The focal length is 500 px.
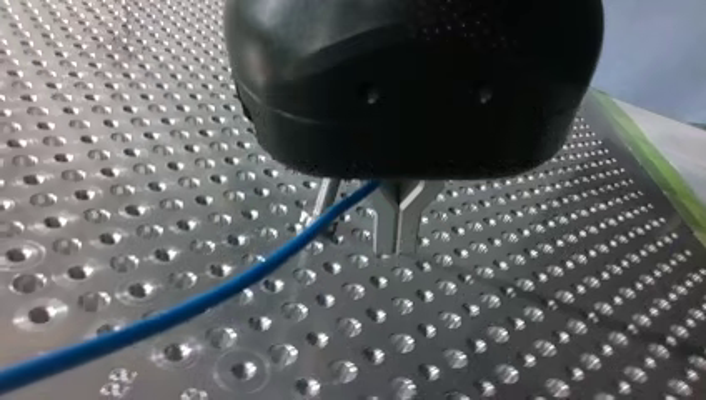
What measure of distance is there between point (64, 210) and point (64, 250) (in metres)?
0.023

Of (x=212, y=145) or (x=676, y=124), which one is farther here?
(x=676, y=124)

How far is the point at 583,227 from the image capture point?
309 mm

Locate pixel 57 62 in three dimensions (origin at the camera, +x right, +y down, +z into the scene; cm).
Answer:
(-16.9, -8.6, 28.4)

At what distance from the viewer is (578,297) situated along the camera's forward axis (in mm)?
242

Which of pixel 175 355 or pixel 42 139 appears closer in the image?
pixel 175 355

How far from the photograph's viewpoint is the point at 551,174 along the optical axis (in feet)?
1.216

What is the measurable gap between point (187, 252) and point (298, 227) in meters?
0.051

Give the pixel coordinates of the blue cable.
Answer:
(165, 317)

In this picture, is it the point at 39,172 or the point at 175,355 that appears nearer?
the point at 175,355

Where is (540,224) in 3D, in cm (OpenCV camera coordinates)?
(10.6, 0.5, 29.6)

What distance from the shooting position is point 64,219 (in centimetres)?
18.4

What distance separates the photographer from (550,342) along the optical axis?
0.682 feet

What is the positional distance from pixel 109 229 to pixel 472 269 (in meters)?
0.154

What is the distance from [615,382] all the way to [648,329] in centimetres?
5.3

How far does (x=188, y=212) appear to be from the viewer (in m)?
0.208

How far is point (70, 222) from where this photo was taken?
7.20 inches

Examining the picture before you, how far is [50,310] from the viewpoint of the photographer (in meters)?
0.150
